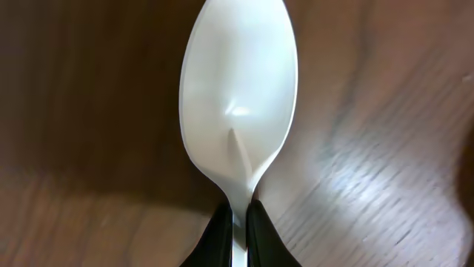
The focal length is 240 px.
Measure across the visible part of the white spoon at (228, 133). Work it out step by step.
Actual size ≈ 3.8 cm
Opposite edges: (181, 133), (287, 133)
Size in pixels = 287 - 181 = 106 px
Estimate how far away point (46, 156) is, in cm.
9.2
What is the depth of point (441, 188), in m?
0.097
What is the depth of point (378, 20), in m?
0.076
